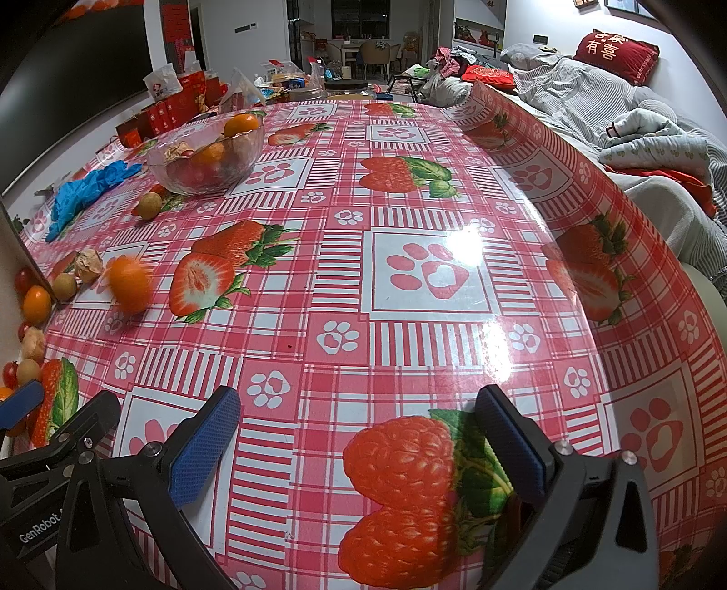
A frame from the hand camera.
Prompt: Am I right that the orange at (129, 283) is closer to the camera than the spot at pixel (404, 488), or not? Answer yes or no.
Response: no

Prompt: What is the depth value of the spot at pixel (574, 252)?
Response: 158mm.

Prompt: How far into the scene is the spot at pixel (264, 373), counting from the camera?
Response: Estimated at 121mm.

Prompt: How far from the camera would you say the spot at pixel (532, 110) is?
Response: About 1004mm from the camera.

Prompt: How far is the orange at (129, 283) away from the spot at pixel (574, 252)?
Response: approx 298mm

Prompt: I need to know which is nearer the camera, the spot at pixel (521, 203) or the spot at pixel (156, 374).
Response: Closer: the spot at pixel (156, 374)

